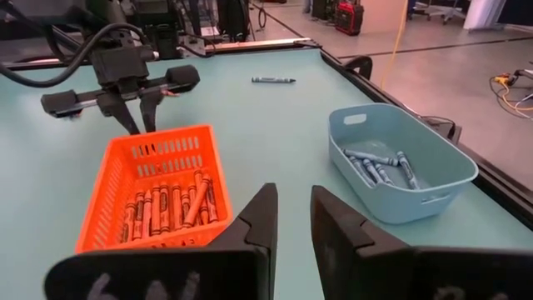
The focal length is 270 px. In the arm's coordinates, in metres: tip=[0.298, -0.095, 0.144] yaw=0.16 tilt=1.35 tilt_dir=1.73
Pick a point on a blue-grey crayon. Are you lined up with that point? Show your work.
Blue-grey crayon: pixel (402, 158)
Spot straight below the gripper: below the image
Gap right in the image ~ 0.152 m
Gap up in the image ~ 0.194 m
Image right, in the arm's axes = (cos(yaw), sin(yaw)) = (cos(0.16), sin(0.16)) = (0.987, 0.159)
Image up, in the arm's axes = (-sin(yaw), cos(yaw)) = (-0.159, 0.987)
Move = gap right * image right + gap up * image up = 0.152 * (0.987, 0.159) + 0.194 * (-0.159, 0.987) = (0.119, 0.216) m
New position = tip + move = (0.298, -0.095) + (0.119, 0.216) = (0.417, 0.121) m
Length of the move = sqrt(0.119**2 + 0.216**2) = 0.247 m
Lined up (within 0.02 m)? 0.247 >= 0.02, so no
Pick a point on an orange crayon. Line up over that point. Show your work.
Orange crayon: pixel (165, 213)
Spot straight below the gripper: below the image
Gap right in the image ~ -0.117 m
Gap up in the image ~ 0.110 m
Image right, in the arm's axes = (cos(yaw), sin(yaw)) = (cos(0.16), sin(0.16)) = (0.987, 0.159)
Image up, in the arm's axes = (-sin(yaw), cos(yaw)) = (-0.159, 0.987)
Move = gap right * image right + gap up * image up = -0.117 * (0.987, 0.159) + 0.110 * (-0.159, 0.987) = (-0.133, 0.090) m
New position = tip + move = (0.298, -0.095) + (-0.133, 0.090) = (0.165, -0.005) m
Length of the move = sqrt((-0.133)**2 + 0.090**2) = 0.161 m
Lined up already (within 0.02 m)? 0.161 >= 0.02, so no
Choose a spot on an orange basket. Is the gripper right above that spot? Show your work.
Orange basket: pixel (148, 158)
Spot straight below the gripper: below the image
Gap right in the image ~ -0.154 m
Gap up in the image ~ 0.176 m
Image right, in the arm's axes = (cos(yaw), sin(yaw)) = (cos(0.16), sin(0.16)) = (0.987, 0.159)
Image up, in the arm's axes = (-sin(yaw), cos(yaw)) = (-0.159, 0.987)
Move = gap right * image right + gap up * image up = -0.154 * (0.987, 0.159) + 0.176 * (-0.159, 0.987) = (-0.180, 0.149) m
New position = tip + move = (0.298, -0.095) + (-0.180, 0.149) = (0.118, 0.054) m
Length of the move = sqrt((-0.180)**2 + 0.149**2) = 0.234 m
Lined up (within 0.02 m)? 0.234 >= 0.02, so no
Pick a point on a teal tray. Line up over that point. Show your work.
Teal tray: pixel (372, 128)
Spot straight below the gripper: below the image
Gap right in the image ~ 0.126 m
Gap up in the image ~ 0.243 m
Image right, in the arm's axes = (cos(yaw), sin(yaw)) = (cos(0.16), sin(0.16)) = (0.987, 0.159)
Image up, in the arm's axes = (-sin(yaw), cos(yaw)) = (-0.159, 0.987)
Move = gap right * image right + gap up * image up = 0.126 * (0.987, 0.159) + 0.243 * (-0.159, 0.987) = (0.086, 0.260) m
New position = tip + move = (0.298, -0.095) + (0.086, 0.260) = (0.384, 0.165) m
Length of the move = sqrt(0.086**2 + 0.260**2) = 0.274 m
Lined up already (within 0.02 m)? 0.274 >= 0.02, so no
